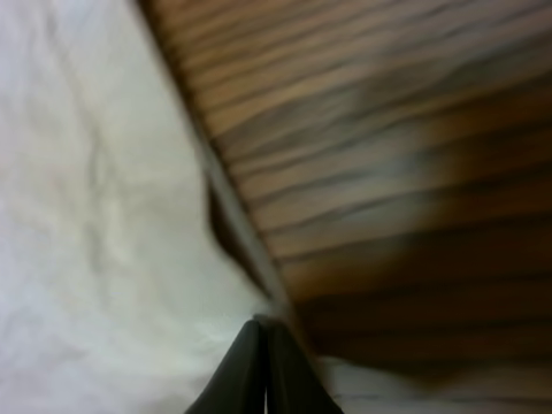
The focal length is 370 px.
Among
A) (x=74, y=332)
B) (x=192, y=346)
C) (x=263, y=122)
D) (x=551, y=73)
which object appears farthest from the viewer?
(x=74, y=332)

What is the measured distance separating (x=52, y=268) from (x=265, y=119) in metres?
0.098

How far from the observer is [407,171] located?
0.269ft

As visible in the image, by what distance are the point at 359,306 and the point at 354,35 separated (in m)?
0.063

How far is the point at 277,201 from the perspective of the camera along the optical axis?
0.095m

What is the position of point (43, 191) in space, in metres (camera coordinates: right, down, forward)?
(-0.080, -0.005, 0.126)

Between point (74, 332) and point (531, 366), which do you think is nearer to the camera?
point (531, 366)

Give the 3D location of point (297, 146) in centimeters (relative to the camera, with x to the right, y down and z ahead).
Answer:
(0.5, -1.5, 9.0)

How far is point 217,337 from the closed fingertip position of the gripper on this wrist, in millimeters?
20

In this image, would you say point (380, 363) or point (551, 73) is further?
point (380, 363)

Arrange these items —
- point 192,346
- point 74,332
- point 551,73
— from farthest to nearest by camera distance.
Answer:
point 74,332 > point 192,346 > point 551,73

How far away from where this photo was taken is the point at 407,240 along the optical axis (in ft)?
0.279

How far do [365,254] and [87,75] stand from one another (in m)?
0.094

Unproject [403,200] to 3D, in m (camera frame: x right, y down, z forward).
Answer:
(0.028, -0.001, 0.084)

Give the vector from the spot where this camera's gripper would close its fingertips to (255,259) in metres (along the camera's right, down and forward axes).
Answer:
(-0.002, -0.020, 0.005)

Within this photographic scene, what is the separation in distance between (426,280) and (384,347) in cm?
2.0

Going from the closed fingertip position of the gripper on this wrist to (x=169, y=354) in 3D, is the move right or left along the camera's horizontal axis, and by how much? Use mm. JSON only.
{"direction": "left", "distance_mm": 31}

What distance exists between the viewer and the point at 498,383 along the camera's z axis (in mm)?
84

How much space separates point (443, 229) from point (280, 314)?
0.047 m

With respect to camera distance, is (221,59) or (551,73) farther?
(221,59)

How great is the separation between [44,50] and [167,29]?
47 mm

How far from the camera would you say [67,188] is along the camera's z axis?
4.76 inches

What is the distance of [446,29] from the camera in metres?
0.074

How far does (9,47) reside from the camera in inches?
4.66

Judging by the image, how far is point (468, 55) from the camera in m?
0.074

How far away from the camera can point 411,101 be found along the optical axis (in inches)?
3.12

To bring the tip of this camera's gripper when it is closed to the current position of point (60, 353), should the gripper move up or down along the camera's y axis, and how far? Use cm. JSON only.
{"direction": "down", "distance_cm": 2.2}
